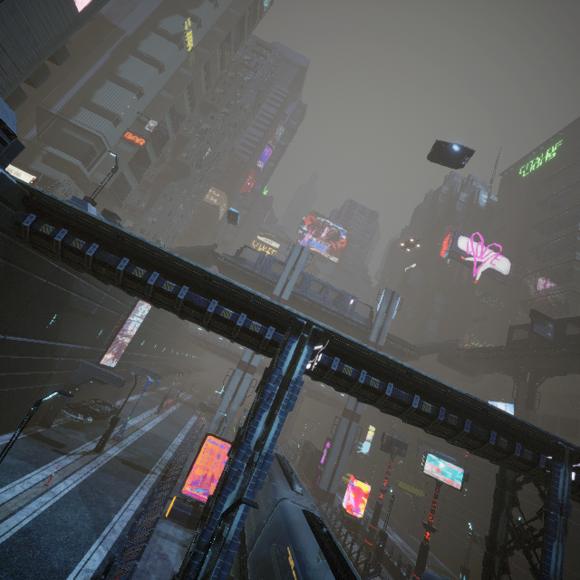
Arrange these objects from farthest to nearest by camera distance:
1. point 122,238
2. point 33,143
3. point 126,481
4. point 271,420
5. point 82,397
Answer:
point 33,143
point 82,397
point 126,481
point 271,420
point 122,238

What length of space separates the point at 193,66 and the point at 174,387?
62806 millimetres

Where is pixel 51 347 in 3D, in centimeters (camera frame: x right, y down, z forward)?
(-1478, 356, 1795)

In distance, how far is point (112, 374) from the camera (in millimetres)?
22188

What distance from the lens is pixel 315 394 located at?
6097 cm

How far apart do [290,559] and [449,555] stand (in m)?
32.5

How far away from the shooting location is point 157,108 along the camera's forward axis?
4653 cm

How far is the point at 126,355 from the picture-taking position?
30.9m

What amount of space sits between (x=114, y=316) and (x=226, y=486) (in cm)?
1885

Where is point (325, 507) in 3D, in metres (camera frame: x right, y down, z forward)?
(3.60, 21.89, 29.12)

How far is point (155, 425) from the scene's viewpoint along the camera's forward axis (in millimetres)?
32406

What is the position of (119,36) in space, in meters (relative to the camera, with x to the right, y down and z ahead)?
(-26.51, -39.30, 45.00)

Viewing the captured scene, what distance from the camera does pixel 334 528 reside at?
83.4 feet

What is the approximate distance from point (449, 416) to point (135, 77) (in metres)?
57.4

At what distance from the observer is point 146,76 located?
44.2m

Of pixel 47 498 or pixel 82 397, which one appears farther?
pixel 82 397

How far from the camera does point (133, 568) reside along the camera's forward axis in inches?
421

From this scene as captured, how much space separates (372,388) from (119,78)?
55.7 meters

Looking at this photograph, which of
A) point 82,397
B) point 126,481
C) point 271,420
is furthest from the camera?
point 82,397

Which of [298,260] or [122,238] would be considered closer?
[122,238]

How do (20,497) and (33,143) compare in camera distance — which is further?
(33,143)

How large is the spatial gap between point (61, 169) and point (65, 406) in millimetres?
35697

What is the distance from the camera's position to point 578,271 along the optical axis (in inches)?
1918
